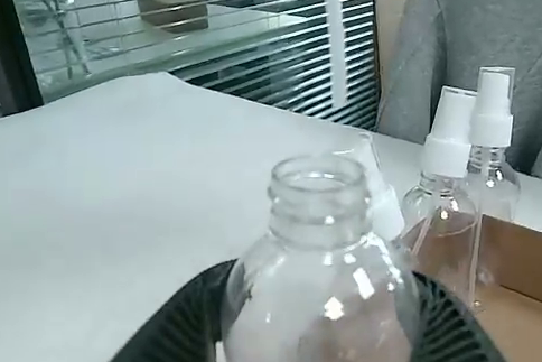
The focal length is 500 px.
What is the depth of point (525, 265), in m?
0.318
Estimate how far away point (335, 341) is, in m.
0.110
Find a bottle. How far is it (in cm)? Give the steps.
Position in the image: (439, 210)
Edge pixels: (404, 196), (467, 196)
Apparent span = 467 - 404 = 63 px
Actual span ≈ 3.2 cm
Depth = focal length × actual span / apparent span = 500 × 3.2 / 63 = 25.4 cm
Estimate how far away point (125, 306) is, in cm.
34.2
